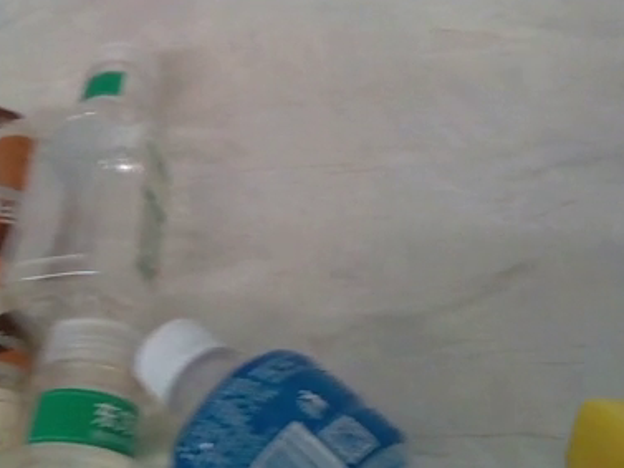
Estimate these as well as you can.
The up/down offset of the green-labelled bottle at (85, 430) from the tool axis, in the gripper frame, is 97 mm down.
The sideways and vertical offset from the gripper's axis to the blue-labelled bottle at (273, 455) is 10 mm to the right and 72 mm down.
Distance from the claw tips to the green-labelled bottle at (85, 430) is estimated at 144 mm.
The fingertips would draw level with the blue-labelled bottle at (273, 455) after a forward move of 61 mm.
